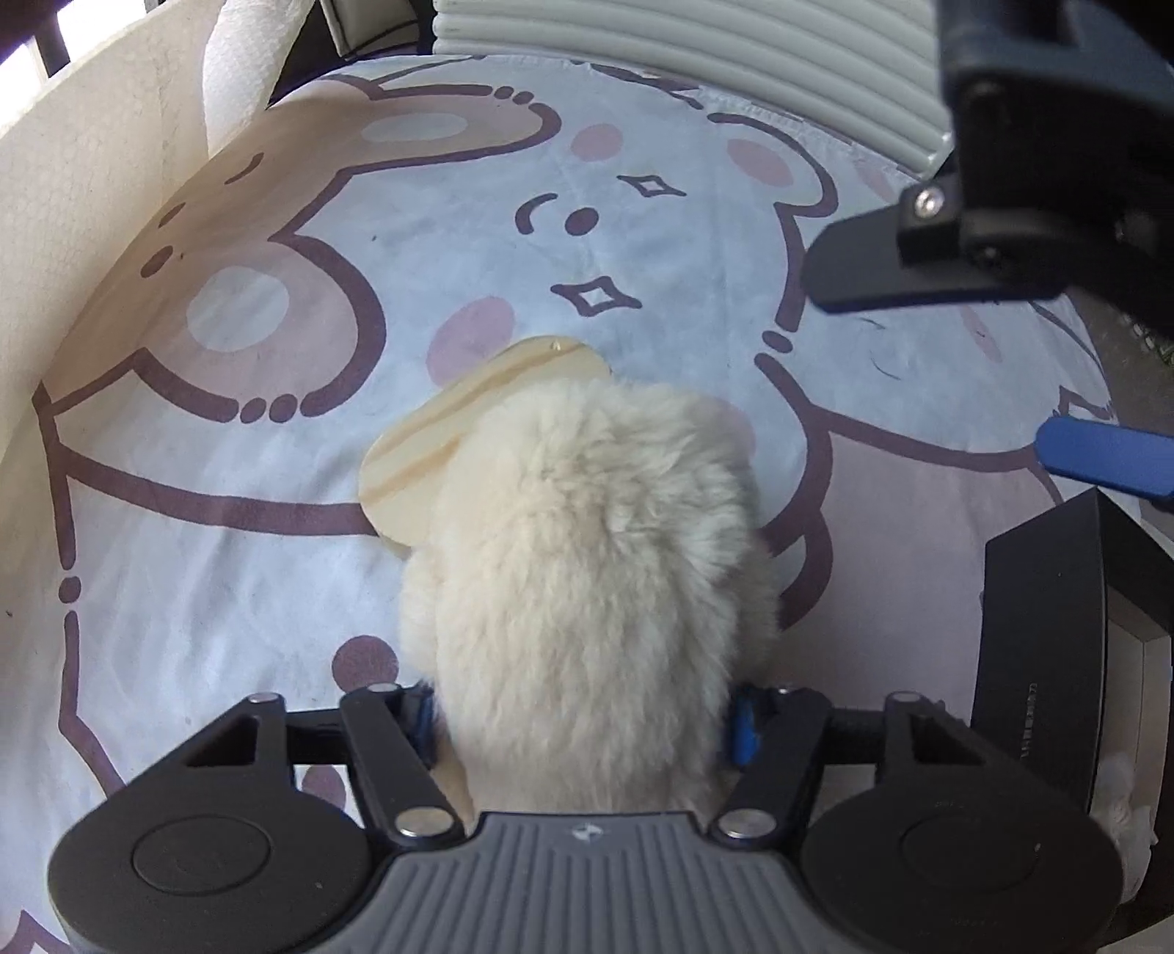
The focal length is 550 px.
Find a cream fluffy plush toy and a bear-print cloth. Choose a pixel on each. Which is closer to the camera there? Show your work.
Cream fluffy plush toy: at (588, 597), depth ≈ 11.0 cm
Bear-print cloth: at (405, 220), depth ≈ 22.5 cm
Comparison: 11.0 < 22.5
Closer to the camera: cream fluffy plush toy
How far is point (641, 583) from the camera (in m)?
0.11
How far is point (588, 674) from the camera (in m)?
0.11
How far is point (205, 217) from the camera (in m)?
0.22
